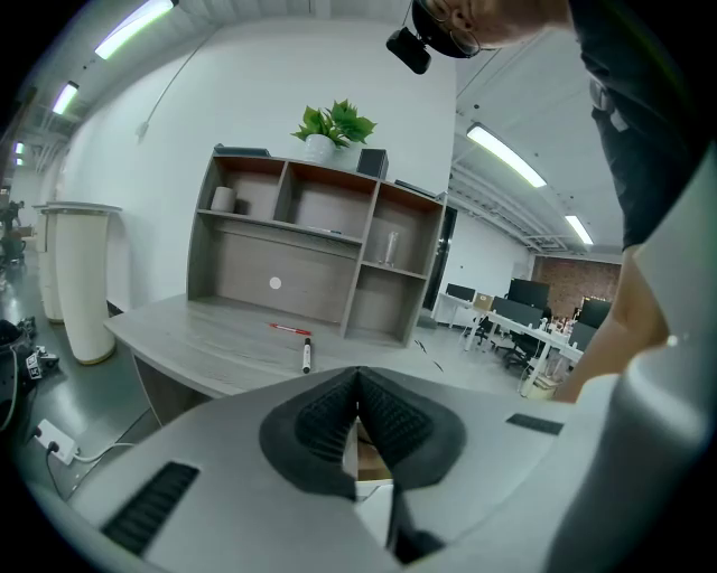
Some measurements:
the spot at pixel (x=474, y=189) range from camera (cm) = 257
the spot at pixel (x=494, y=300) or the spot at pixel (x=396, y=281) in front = spot at pixel (x=396, y=281)
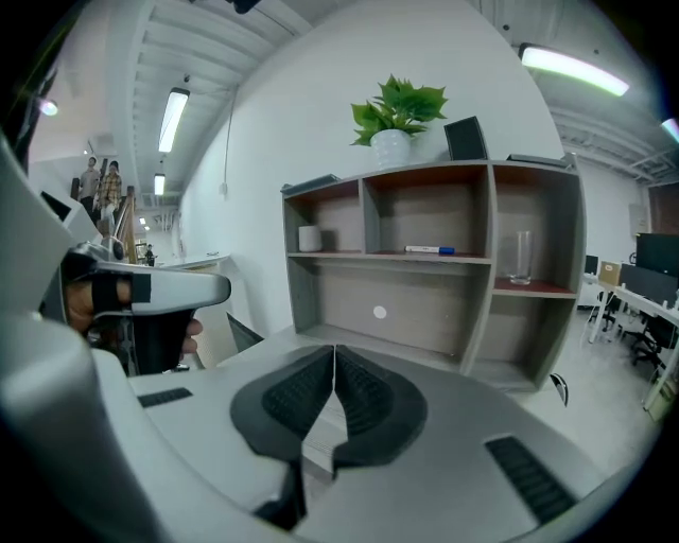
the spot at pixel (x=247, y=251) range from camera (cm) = 105
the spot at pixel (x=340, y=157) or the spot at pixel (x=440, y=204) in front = spot at pixel (x=440, y=204)
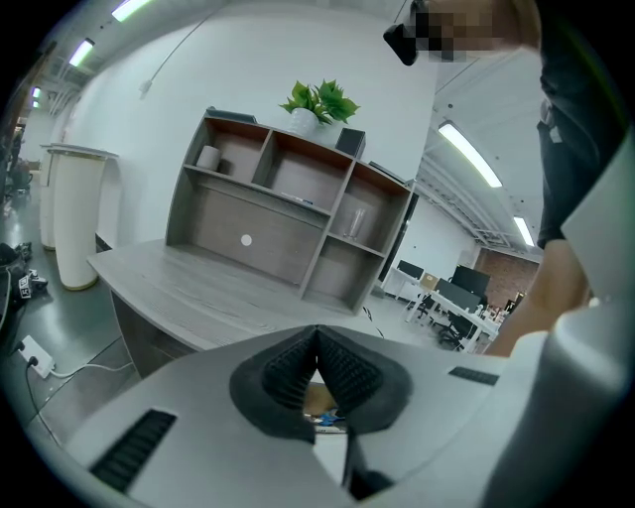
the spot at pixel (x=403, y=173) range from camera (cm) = 60
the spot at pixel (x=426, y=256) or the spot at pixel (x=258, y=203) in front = spot at pixel (x=258, y=203)
